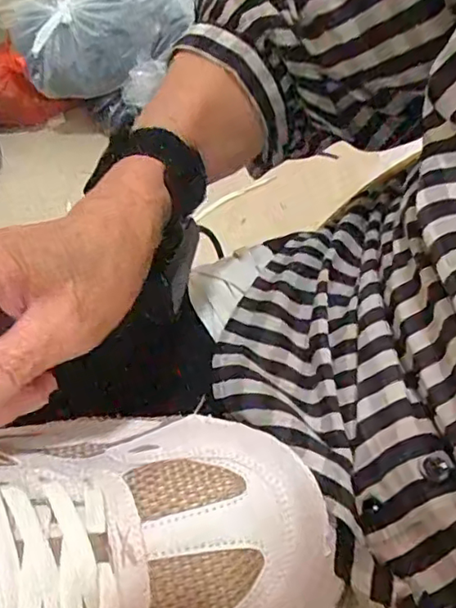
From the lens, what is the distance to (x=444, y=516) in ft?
0.779

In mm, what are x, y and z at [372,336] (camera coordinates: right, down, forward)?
(70, 16, 289)

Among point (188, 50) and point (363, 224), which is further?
point (363, 224)

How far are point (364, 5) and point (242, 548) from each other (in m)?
0.247

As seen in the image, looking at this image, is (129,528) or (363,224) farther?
(363,224)

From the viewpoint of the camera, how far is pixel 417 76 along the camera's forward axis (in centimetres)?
28.5

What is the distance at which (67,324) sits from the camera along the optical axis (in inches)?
8.14

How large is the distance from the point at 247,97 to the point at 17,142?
2.627 feet

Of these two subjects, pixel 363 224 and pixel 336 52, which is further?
pixel 363 224

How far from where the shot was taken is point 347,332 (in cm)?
31.1

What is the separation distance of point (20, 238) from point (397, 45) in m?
0.198

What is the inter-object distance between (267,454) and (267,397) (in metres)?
0.053

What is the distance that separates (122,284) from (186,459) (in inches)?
3.05

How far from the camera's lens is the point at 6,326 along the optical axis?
21.0 cm

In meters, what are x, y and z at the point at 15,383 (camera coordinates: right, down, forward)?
(-0.077, 0.029, 0.203)

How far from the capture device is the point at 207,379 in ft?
1.053

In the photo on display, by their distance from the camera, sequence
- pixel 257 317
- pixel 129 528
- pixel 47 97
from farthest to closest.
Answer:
pixel 47 97, pixel 257 317, pixel 129 528

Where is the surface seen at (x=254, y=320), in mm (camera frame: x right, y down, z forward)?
(15, 10, 341)

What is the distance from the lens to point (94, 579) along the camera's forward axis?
0.202 metres

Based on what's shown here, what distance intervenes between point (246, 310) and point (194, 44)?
153mm

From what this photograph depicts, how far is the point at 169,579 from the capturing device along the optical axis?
20.8 cm

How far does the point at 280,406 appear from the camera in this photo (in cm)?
29.0

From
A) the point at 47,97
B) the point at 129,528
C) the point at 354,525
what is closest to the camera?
the point at 129,528
